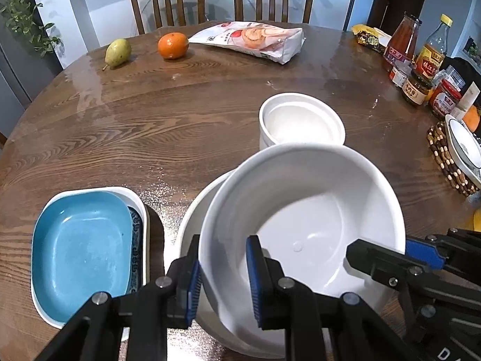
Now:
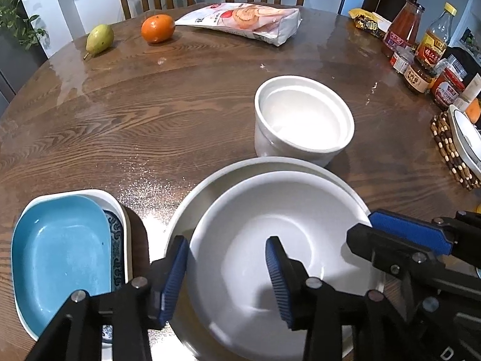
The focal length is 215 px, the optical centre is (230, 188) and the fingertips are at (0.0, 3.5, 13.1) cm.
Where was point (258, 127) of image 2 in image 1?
[262, 138]
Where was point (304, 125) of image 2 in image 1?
[303, 137]
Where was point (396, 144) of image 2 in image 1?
[390, 153]
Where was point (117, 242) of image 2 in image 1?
[136, 233]
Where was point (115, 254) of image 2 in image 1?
[133, 244]
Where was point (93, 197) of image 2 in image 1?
[116, 193]
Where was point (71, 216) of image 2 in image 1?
[93, 210]
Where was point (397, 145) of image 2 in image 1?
[391, 155]
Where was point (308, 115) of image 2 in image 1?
[307, 127]
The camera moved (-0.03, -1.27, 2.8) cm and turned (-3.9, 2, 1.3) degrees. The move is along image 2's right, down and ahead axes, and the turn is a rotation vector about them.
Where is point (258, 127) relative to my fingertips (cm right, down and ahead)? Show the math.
Same point in image 1: (262, 138)
Lens distortion: small
Corrected for the turn = (262, 138) rotated by (3.9, -2, -1.3) degrees = (254, 122)
Parallax in y = 122 - 127 = -5 px, too small to triangulate
Depth by eye ≈ 16.3 cm
Right of the camera ≈ 2.2 cm
Down from the camera ≈ -4.8 cm
Offset = (right, down, depth) - fingertips = (2.2, -4.8, 16.3) - (0.0, 3.5, 13.1) = (2.2, -8.3, 3.2) cm
Between the fingers? no
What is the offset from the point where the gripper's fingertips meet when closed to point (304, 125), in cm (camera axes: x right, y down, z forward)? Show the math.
Same point in image 1: (303, 137)
Lens distortion: small
Corrected for the turn = (303, 137) rotated by (3.9, -2, -1.3) degrees = (295, 120)
Parallax in x = 295 - 304 = -9 px, too small to triangulate
Depth by eye ≈ 19.3 cm
Right of the camera ≈ 7.2 cm
Down from the camera ≈ -6.1 cm
Offset = (right, down, depth) - fingertips = (7.2, -6.1, 19.3) - (0.0, 3.5, 13.1) = (7.2, -9.6, 6.2) cm
Between the fingers? no
